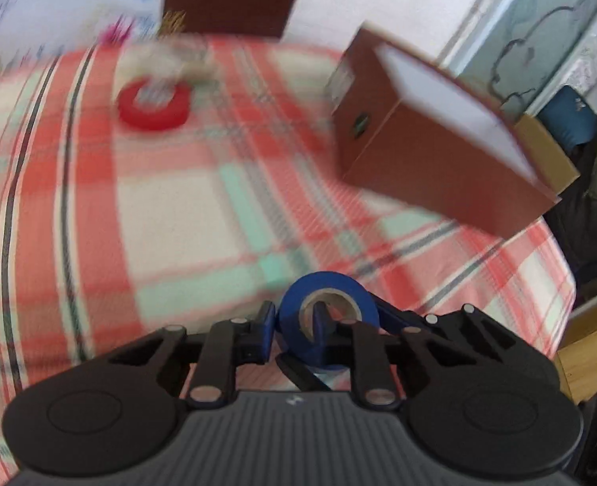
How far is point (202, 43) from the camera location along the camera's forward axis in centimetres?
30.7

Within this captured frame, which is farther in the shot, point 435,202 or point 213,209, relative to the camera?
point 435,202

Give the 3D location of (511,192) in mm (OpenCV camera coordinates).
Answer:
(221, -52, 247)

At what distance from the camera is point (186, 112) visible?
8.95 inches

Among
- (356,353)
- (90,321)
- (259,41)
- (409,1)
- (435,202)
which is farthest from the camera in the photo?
(409,1)

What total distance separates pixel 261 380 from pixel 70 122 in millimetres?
254

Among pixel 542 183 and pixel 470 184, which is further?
pixel 542 183

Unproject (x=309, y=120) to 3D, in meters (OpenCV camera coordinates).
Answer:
(0.012, -0.129, 0.295)

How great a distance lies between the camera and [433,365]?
0.232 ft

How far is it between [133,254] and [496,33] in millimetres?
966

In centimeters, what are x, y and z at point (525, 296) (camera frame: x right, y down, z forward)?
(27.6, 6.4, 27.8)

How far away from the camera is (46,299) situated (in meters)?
0.122

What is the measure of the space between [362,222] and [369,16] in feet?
1.543

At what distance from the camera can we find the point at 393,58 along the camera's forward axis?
0.298m

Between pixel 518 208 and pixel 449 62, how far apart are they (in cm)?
57.5

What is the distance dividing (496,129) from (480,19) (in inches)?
17.11

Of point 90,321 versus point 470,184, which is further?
point 470,184

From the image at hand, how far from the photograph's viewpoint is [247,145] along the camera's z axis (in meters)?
0.243

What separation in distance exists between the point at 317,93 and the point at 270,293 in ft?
0.854

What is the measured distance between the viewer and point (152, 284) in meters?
0.156

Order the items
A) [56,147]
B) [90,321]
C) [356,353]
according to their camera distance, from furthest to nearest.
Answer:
[56,147] → [90,321] → [356,353]

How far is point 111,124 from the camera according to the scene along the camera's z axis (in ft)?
0.661

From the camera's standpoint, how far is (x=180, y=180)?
0.658 feet
